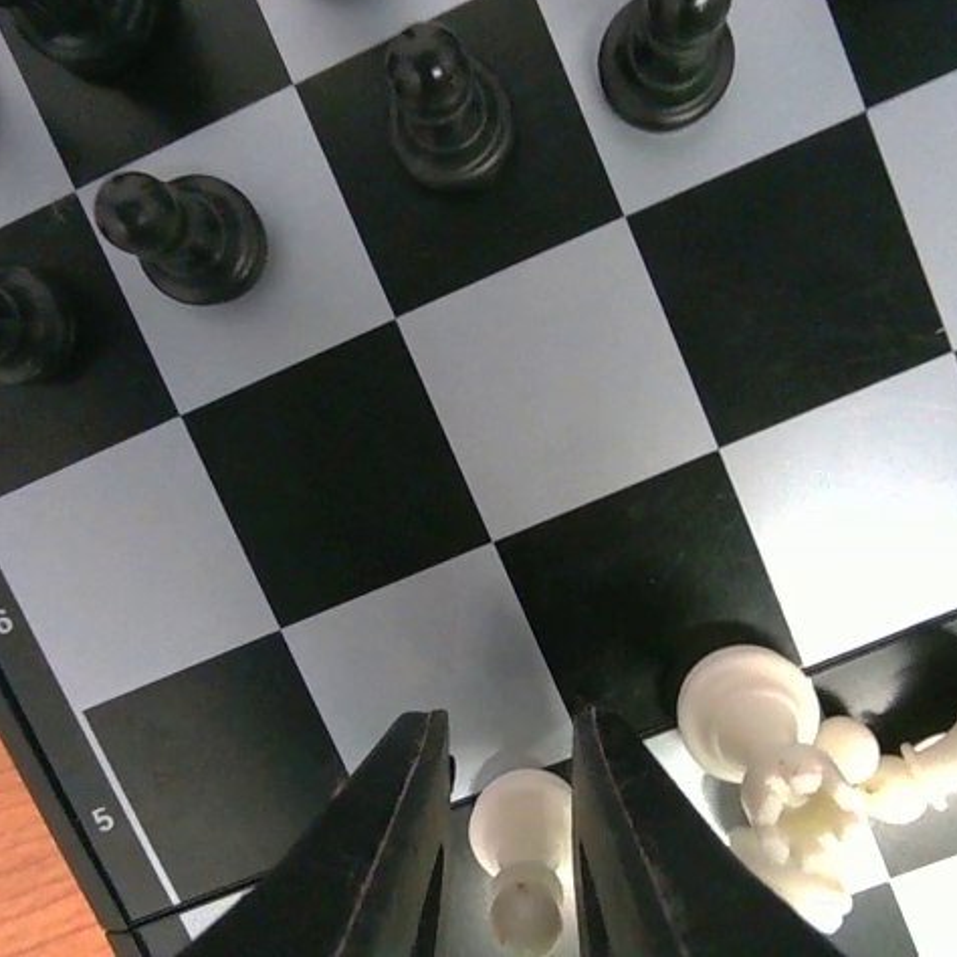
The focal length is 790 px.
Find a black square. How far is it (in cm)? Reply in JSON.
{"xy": [786, 271], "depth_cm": 9.8}
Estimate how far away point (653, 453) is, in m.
0.10
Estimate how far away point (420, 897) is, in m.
0.08
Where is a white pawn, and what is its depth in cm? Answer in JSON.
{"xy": [521, 820], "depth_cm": 10.3}
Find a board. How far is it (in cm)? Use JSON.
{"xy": [741, 366], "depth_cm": 10.0}
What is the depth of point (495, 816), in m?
0.10
